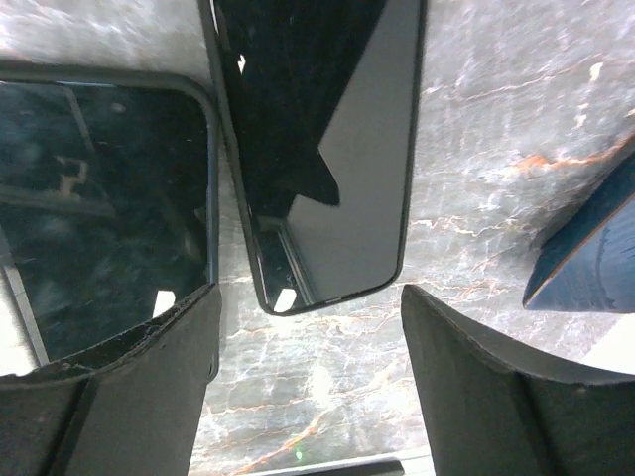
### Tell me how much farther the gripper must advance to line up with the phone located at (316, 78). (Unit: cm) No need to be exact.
5 cm

